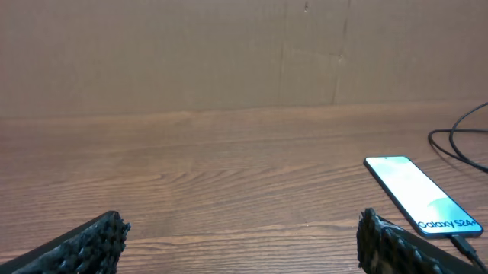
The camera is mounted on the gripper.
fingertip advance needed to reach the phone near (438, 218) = 16.0 cm
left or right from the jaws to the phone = right
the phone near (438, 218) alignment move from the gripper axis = right 24.2 cm, then down 15.3 cm
